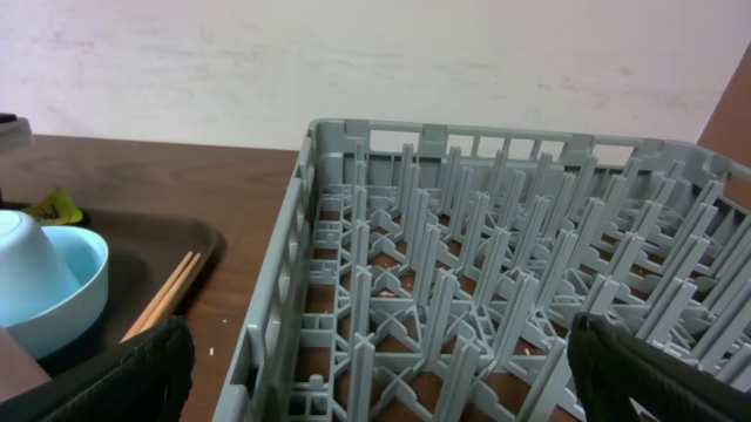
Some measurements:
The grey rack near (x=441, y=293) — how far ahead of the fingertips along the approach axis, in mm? 135
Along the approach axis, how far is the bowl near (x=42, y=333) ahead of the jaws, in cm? 11.9
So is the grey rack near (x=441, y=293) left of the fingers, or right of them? right
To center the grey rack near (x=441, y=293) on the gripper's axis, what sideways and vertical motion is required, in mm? right 45, then down 85
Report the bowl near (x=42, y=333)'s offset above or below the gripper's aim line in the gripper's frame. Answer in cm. down 10.6
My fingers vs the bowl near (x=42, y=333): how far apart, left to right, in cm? left 21.8
